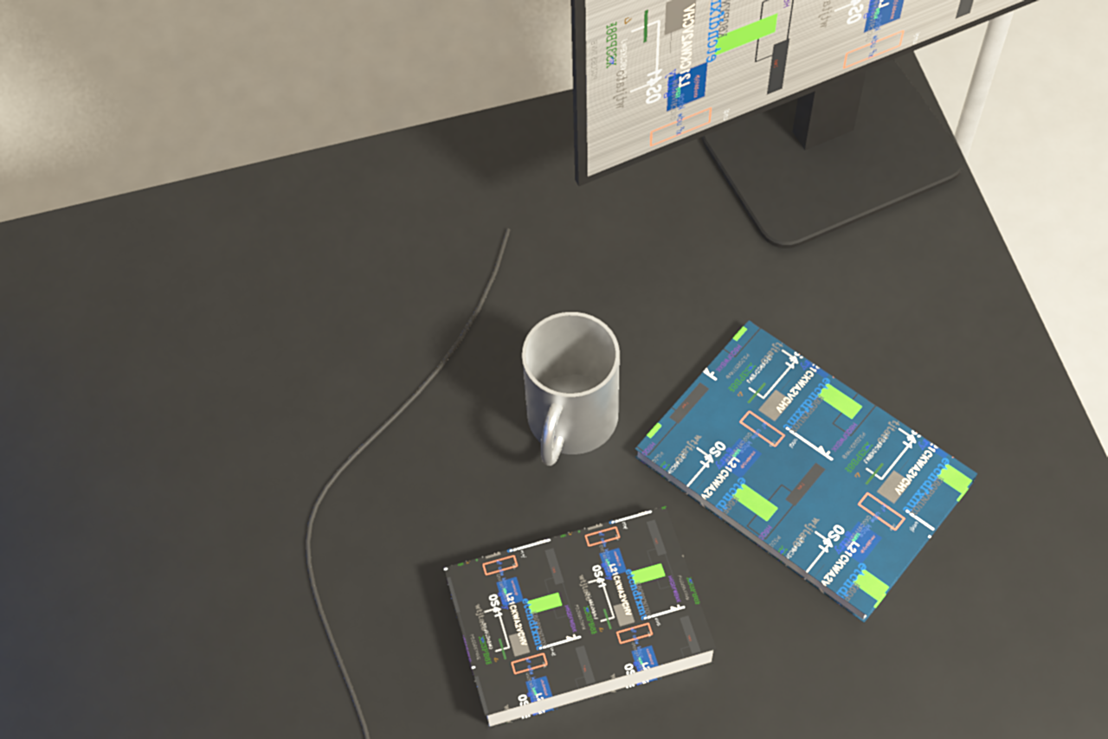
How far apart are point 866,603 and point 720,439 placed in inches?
7.66

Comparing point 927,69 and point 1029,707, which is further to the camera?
point 927,69

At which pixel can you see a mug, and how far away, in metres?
(570, 369), 1.560 metres

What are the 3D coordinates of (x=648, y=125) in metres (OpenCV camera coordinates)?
(0.083, -0.214, 1.497)

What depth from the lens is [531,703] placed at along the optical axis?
138.9 cm

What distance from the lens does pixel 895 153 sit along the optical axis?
167.1cm

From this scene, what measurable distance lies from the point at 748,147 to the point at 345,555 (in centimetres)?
56.5

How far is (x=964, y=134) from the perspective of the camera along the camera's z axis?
8.175 feet

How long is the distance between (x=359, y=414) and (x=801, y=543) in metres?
0.41

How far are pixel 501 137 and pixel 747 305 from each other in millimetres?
308

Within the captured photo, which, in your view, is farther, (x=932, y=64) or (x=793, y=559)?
(x=932, y=64)

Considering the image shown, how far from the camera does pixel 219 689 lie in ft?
4.72

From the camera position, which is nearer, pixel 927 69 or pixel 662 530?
pixel 662 530

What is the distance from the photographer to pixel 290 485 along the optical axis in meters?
1.53

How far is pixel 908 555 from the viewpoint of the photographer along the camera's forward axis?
1.46m

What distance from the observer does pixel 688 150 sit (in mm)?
1692

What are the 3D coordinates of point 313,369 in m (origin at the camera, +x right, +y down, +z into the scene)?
(-0.223, 0.000, 1.583)

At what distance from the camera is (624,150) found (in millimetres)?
1513
